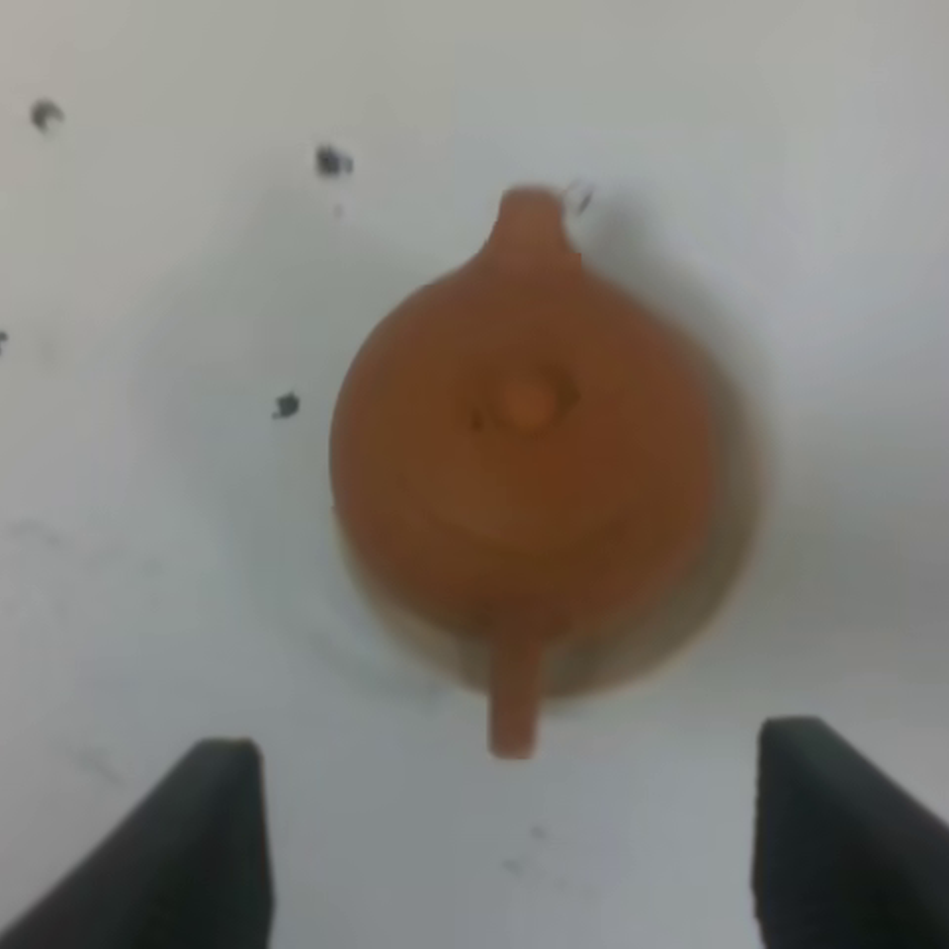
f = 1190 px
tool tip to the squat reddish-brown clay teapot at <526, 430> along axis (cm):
12.5
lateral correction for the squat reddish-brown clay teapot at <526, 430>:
right
